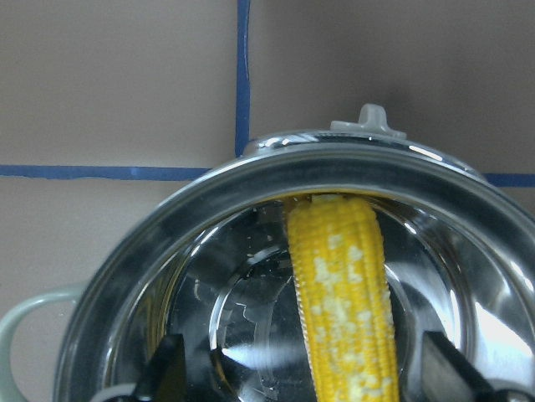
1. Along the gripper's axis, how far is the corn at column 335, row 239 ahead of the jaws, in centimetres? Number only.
3.7
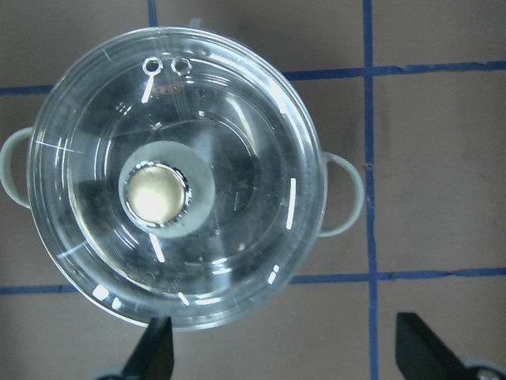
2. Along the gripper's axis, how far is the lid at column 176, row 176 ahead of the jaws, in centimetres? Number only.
8.3
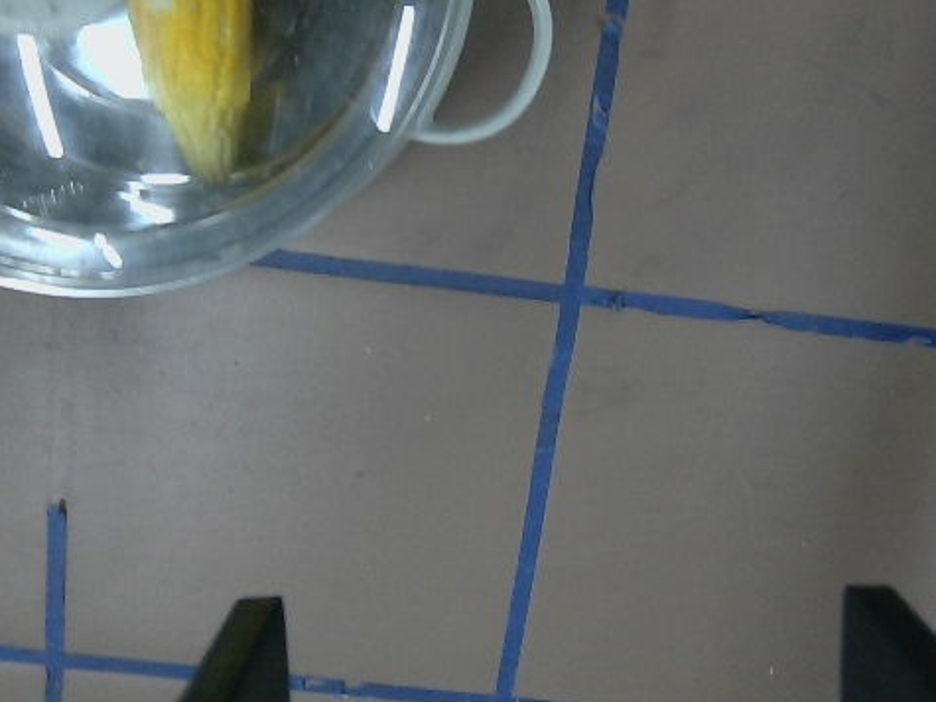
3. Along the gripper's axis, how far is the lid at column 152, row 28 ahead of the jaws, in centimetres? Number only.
18.2
